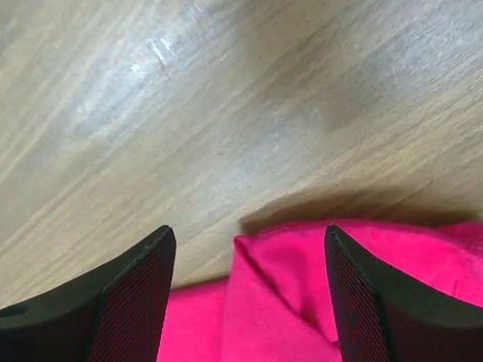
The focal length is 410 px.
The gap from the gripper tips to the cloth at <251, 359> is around 11.1 centimeters.
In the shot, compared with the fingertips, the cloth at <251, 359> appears lower.
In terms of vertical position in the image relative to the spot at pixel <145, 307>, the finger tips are further up.
